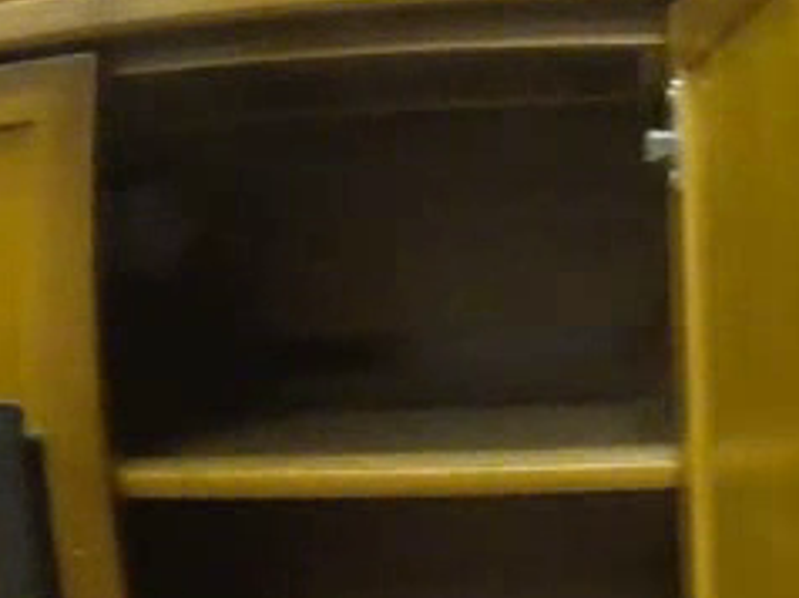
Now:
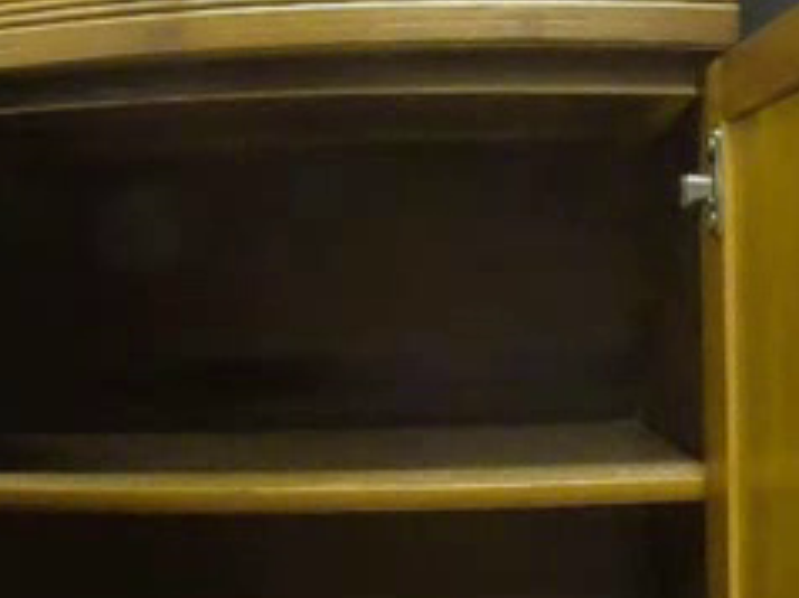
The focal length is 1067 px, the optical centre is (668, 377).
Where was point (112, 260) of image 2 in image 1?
[121, 242]
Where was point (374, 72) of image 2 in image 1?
[318, 35]
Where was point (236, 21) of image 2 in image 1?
out of view
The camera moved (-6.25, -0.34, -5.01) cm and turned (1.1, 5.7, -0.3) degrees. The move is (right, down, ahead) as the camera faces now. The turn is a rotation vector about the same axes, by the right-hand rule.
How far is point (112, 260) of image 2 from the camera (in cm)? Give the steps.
Match in image 1: (121, 242)
Lens distortion: too large to triangulate
Depth: about 77.6 cm
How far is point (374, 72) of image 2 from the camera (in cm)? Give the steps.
Match in image 1: (318, 35)
Lens distortion: too large to triangulate
Depth: about 49.4 cm
